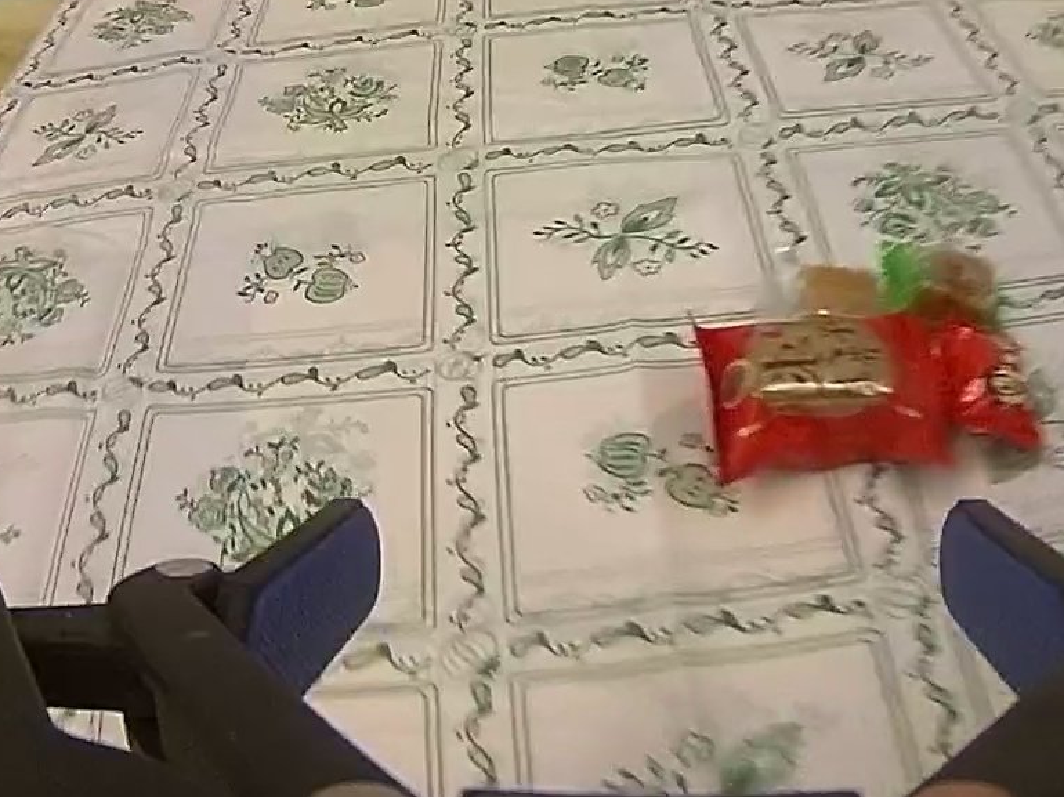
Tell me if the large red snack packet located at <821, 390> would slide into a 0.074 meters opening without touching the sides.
yes
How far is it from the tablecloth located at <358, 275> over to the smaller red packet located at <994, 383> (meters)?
0.189
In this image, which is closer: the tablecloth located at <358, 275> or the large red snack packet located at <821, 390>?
large red snack packet
